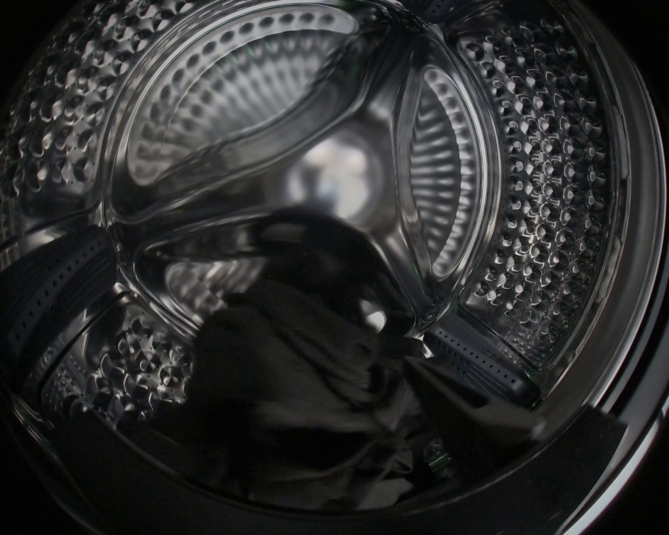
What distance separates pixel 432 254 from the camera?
228mm

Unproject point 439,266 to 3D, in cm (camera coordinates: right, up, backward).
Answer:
(15.5, 0.1, -24.3)

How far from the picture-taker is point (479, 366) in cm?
15.0

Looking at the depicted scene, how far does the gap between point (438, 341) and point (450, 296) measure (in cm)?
8.4

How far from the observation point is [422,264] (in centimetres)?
21.3

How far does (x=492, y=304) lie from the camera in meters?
0.21

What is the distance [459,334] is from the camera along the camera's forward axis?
0.20m

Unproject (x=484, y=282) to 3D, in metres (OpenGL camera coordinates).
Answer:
(0.231, -0.023, -0.227)

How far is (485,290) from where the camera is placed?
22.4 centimetres

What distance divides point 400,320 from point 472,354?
0.11 m

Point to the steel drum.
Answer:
[542, 174]

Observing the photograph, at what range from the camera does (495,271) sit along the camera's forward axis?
8.37 inches

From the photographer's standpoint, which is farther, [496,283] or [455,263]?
[455,263]

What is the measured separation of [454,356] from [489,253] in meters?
0.16

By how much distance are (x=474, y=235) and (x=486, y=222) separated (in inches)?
1.13

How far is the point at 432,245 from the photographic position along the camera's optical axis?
219 mm
